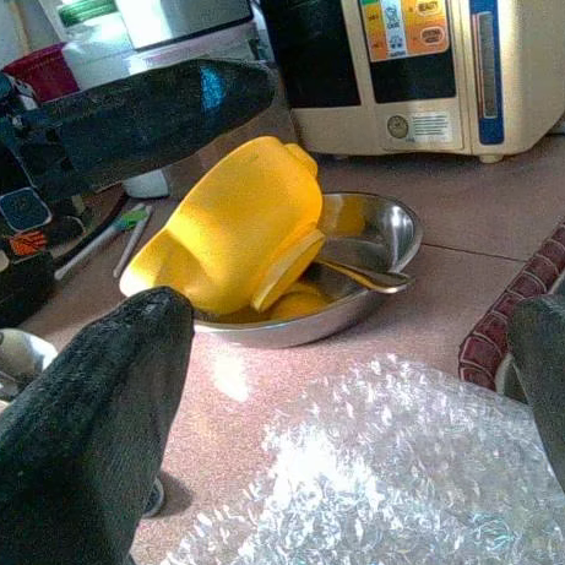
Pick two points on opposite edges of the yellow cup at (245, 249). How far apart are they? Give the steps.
Physical span ≈ 7.4 cm
Edge pixels: (184, 197), (291, 289)
Apparent span = √((291 - 184)² + (289 - 197)²) = 141 px
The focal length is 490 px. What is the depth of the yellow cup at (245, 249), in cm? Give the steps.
Distance = focal length · physical span / apparent span = 490 · 7.4 / 141 = 25.7 cm
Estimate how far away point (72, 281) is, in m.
0.41
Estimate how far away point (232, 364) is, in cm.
26.6
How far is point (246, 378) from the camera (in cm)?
25.4
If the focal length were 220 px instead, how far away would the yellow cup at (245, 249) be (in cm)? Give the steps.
Distance = focal length · physical span / apparent span = 220 · 7.4 / 141 = 11.5 cm
